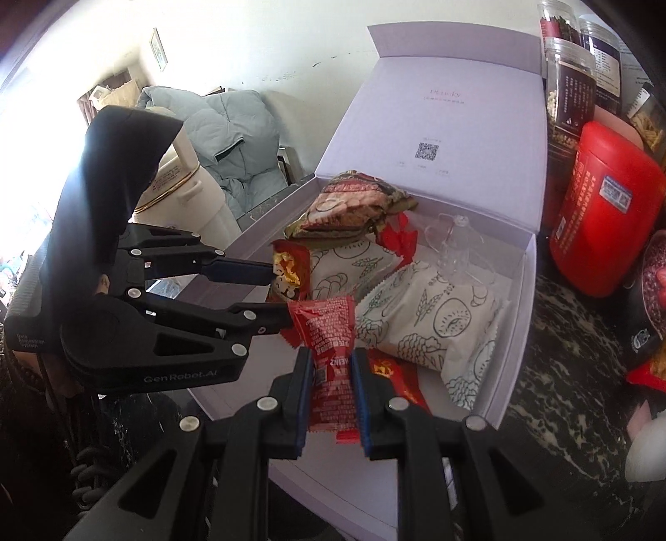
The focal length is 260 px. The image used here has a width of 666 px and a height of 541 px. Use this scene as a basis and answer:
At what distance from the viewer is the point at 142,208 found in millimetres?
167

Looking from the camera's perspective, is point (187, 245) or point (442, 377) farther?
point (187, 245)

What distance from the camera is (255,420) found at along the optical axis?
2.64 inches

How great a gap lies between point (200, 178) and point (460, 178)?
22.6 centimetres

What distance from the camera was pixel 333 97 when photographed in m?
0.52

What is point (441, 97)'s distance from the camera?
19.6cm

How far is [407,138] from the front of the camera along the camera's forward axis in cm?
21.0

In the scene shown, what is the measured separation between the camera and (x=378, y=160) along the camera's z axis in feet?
0.73

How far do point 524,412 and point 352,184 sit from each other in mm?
209

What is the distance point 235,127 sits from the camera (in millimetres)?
639

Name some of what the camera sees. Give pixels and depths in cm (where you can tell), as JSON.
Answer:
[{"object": "red sachet", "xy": [329, 354], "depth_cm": 12.2}, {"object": "dark marbled desk", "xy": [562, 358]}]

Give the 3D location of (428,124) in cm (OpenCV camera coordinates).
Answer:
(9.6, -16.1, 20.0)

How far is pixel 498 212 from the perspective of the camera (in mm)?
164

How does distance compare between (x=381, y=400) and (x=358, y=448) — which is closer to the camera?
(x=381, y=400)

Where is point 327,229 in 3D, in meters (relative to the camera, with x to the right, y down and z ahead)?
(-0.002, -0.041, 0.176)

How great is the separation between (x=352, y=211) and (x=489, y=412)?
0.15m

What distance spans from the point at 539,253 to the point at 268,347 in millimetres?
288

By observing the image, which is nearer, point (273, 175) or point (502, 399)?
point (502, 399)
